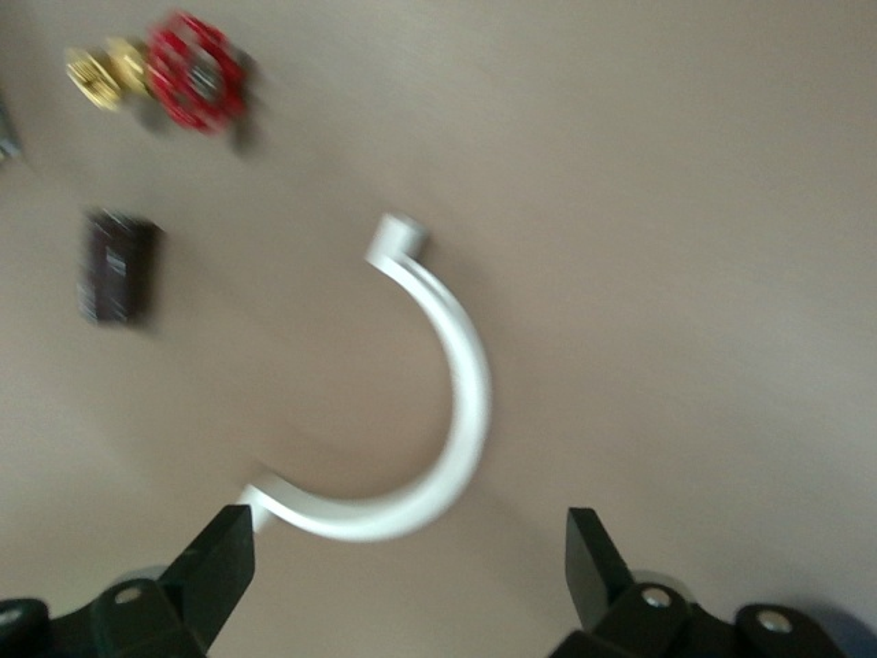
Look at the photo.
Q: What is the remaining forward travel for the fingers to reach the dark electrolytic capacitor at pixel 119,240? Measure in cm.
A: 13.5 cm.
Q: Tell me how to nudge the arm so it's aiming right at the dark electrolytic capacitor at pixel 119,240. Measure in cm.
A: Left by 16.8 cm; up by 10.3 cm.
